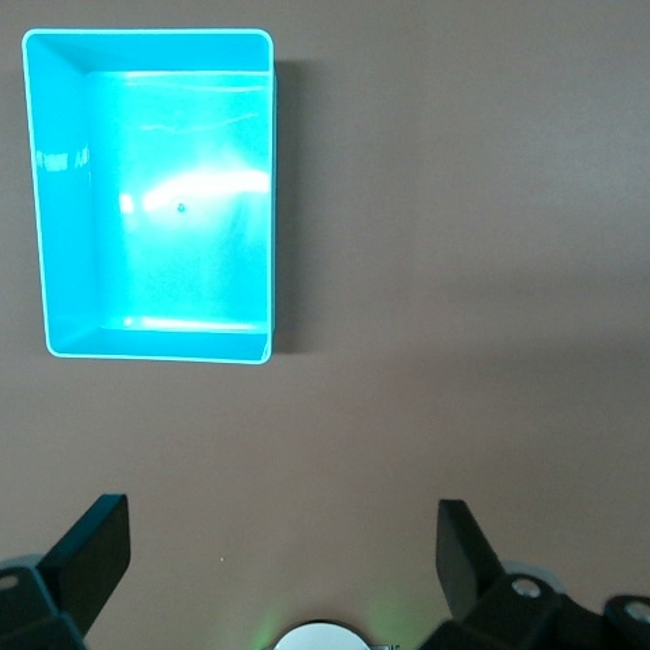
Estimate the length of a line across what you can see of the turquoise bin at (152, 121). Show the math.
Real size ≈ 32.6 cm
Edges: (148, 30), (148, 358)
Apparent size = 358 - 30 = 328 px
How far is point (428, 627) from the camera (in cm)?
70.8
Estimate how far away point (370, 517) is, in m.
0.681
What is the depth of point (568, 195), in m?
0.593
